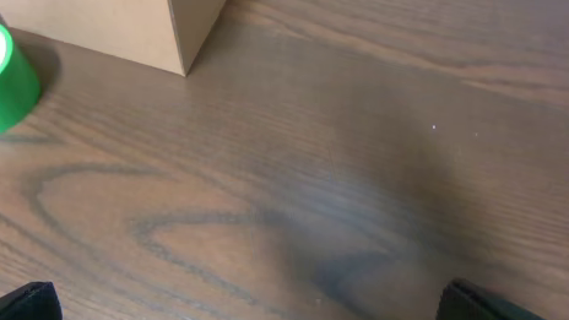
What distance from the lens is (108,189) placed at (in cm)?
29.6

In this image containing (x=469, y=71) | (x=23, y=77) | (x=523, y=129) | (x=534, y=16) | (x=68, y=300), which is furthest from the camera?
(x=534, y=16)

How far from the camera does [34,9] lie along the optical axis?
0.33 meters

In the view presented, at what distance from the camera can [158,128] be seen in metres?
0.33

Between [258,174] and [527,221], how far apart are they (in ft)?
0.68

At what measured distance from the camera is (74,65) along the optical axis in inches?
13.74

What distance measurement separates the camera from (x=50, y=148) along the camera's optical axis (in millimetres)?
308

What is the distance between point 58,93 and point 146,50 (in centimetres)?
8.8

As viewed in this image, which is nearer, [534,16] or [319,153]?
[319,153]

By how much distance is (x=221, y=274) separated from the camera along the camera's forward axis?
27.6 cm

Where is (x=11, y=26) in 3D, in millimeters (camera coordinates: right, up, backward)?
(-265, 130, -361)

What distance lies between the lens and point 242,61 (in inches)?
14.47

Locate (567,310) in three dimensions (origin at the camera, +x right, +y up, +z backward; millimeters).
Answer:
(193, -104, -290)

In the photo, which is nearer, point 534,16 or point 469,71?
point 469,71

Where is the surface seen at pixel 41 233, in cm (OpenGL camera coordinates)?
(-17.9, -5.4, -27.5)

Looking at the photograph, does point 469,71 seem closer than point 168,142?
No

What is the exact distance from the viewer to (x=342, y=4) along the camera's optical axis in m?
0.41

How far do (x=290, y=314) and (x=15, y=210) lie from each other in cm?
21.8

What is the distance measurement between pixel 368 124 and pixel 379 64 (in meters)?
0.07

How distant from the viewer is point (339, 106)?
13.92 inches

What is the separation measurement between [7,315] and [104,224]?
22.7cm

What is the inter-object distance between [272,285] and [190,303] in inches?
2.27

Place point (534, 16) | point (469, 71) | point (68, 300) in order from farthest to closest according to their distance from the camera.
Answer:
point (534, 16), point (469, 71), point (68, 300)
